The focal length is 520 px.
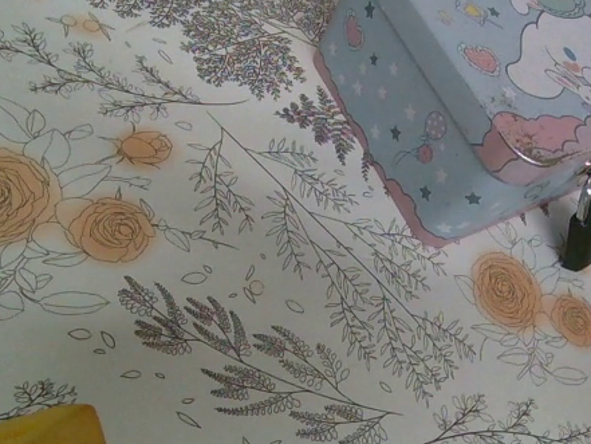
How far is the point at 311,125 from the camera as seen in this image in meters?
0.26

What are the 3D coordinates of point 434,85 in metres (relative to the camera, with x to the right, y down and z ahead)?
(0.055, -0.053, 0.200)

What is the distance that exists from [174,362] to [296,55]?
169mm

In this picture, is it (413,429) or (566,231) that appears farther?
(566,231)

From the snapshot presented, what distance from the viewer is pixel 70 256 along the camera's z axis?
0.629 feet

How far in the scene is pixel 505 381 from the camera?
218mm

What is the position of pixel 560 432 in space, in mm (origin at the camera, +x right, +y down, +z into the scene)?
(115, 92, 213)

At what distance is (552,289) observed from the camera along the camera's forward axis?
251 millimetres

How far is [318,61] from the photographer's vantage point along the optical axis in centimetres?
27.3

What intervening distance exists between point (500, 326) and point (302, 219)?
4.08 inches

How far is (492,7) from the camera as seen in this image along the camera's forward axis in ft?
0.71

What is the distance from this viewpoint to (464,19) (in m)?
0.21

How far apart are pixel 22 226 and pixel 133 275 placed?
0.135ft

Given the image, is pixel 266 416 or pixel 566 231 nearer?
pixel 266 416

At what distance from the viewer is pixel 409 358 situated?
0.21 meters

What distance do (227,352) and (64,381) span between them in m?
0.05

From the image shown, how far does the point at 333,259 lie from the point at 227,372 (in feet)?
0.21

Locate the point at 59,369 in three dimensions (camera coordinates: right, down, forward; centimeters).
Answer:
(-7.5, 4.7, 17.3)

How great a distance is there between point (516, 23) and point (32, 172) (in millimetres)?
204

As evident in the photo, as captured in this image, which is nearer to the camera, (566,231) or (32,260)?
(32,260)

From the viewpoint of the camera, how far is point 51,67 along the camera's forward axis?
8.96 inches
